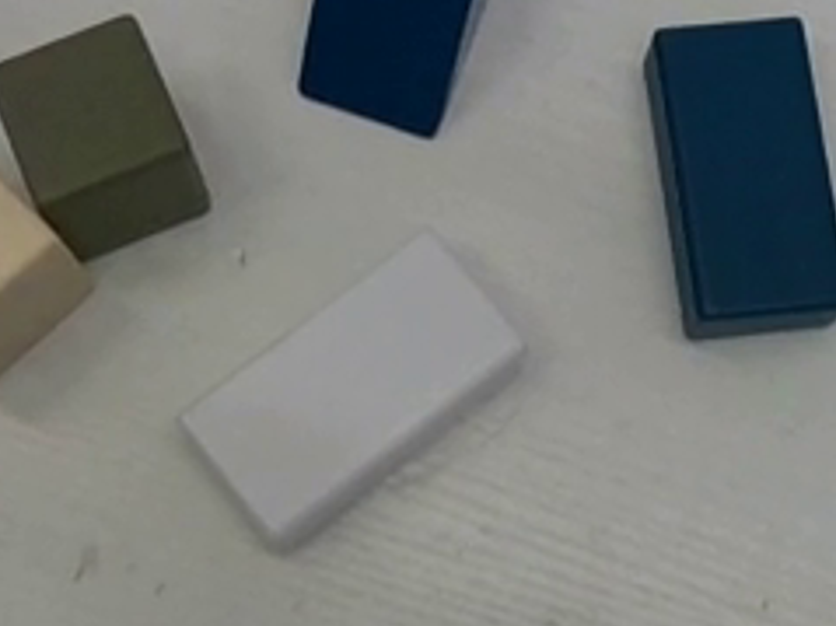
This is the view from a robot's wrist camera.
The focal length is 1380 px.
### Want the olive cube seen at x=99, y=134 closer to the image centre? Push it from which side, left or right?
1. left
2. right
1.

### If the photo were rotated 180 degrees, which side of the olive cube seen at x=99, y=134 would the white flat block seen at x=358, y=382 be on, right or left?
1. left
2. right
1.

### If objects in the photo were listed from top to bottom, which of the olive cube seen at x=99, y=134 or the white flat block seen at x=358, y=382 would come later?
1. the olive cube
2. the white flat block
2.

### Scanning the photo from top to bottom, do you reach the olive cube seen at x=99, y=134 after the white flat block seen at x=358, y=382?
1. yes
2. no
2.

